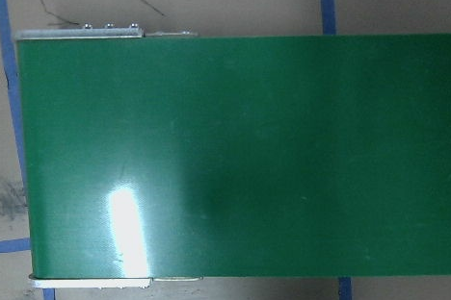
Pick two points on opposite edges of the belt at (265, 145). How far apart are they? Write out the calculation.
Actual span: about 14.9 cm
Edge pixels: (265, 37), (265, 276)
Span in the image = 276 - 37 = 239 px
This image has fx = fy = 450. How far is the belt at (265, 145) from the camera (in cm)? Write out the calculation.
Depth = focal length * actual span / span in the image = 450 * 14.9 / 239 = 28.1 cm
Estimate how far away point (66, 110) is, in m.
0.276
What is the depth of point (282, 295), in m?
0.363
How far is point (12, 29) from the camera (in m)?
0.336
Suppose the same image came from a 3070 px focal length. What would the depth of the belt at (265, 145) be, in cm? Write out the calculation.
Depth = focal length * actual span / span in the image = 3070 * 14.9 / 239 = 191.4 cm
